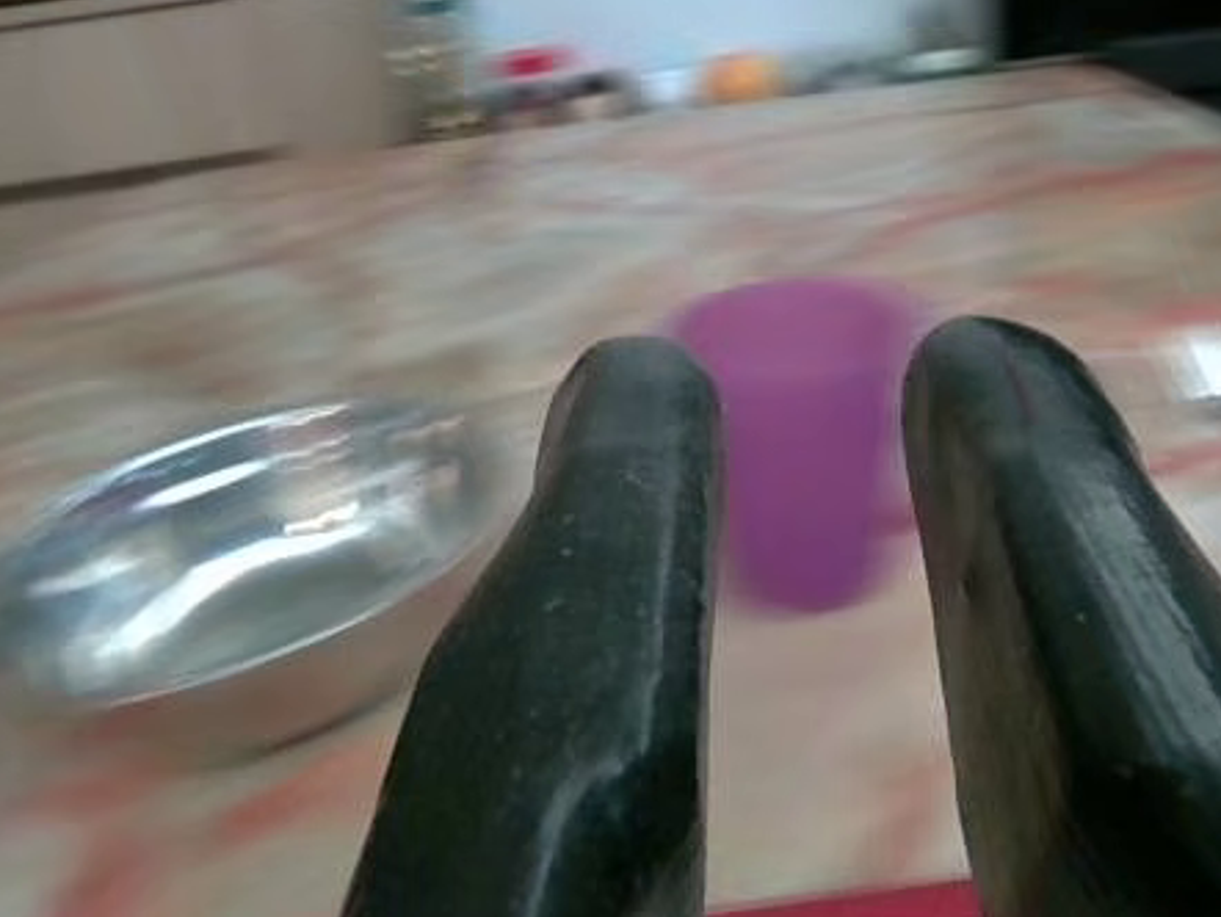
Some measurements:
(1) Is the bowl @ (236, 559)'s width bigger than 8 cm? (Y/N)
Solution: Y
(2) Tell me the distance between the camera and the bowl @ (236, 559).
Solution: 33.3 cm.
